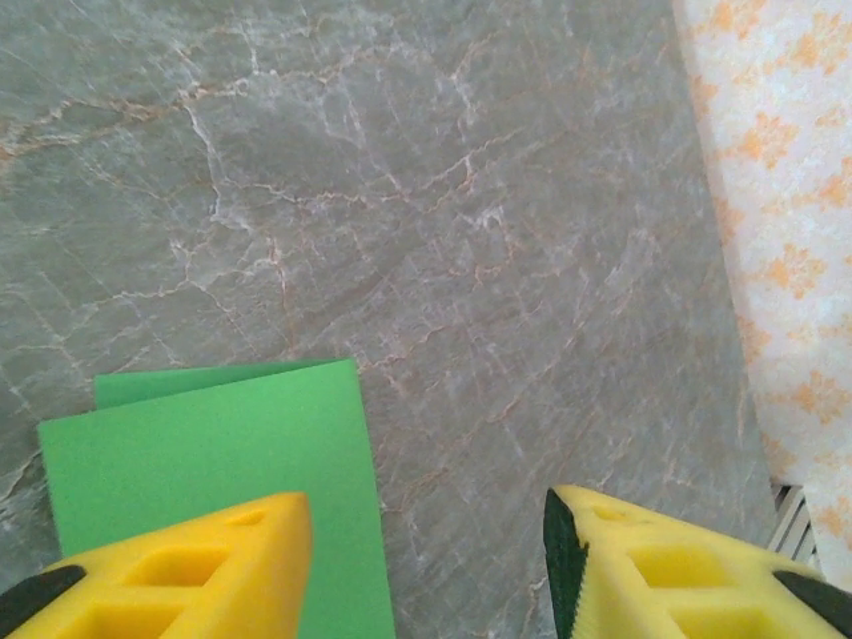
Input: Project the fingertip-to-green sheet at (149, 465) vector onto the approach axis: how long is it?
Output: about 47 mm
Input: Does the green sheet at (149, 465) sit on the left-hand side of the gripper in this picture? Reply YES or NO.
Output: YES
